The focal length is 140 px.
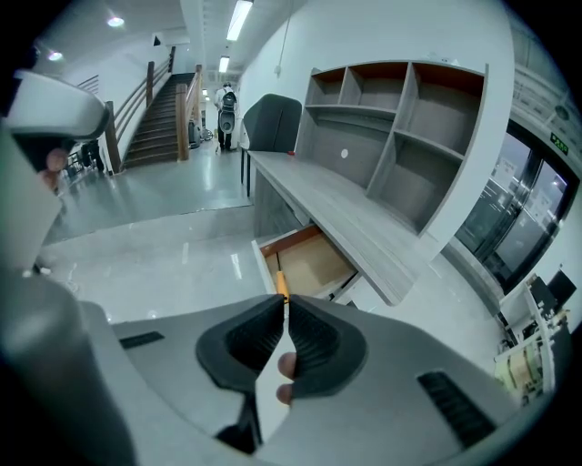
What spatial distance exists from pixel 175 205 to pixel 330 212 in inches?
47.75

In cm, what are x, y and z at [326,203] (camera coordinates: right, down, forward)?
(10.6, -7.6, 37.9)

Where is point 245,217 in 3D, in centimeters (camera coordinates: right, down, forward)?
(-37.1, -10.9, 112.6)

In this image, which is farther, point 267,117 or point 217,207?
point 217,207

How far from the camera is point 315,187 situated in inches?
18.35

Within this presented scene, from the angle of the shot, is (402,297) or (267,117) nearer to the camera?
(402,297)

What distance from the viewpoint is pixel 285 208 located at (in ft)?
3.61

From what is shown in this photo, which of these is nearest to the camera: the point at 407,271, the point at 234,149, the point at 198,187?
the point at 407,271

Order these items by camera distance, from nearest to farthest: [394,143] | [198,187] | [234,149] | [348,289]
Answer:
[348,289], [394,143], [198,187], [234,149]

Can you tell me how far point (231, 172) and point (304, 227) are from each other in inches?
65.18

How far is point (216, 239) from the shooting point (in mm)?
1099

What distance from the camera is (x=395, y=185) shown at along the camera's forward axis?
1.555ft

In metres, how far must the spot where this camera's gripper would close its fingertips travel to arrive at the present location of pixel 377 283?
0.18

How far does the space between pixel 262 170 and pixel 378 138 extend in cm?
60.5

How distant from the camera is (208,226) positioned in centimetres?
101.9

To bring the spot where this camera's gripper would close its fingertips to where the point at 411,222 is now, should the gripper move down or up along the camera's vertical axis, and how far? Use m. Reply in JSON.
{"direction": "up", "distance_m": 0.081}

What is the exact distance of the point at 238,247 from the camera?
108.8 centimetres

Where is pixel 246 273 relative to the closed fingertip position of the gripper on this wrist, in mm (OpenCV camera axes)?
(-288, 254, 811)

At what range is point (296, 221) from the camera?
0.98 m

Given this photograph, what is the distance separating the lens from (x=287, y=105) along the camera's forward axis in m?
0.72

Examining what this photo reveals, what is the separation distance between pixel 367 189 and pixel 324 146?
0.49m

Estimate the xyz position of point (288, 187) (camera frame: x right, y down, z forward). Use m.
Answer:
(0.000, -0.136, 0.423)

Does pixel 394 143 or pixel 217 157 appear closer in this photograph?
pixel 394 143

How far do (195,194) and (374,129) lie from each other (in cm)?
141.1

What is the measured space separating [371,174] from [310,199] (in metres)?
0.42

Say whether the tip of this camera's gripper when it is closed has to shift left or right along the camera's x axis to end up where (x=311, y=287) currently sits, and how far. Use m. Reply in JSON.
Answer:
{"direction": "right", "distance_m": 0.066}

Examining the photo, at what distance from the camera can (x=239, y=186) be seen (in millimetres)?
1347
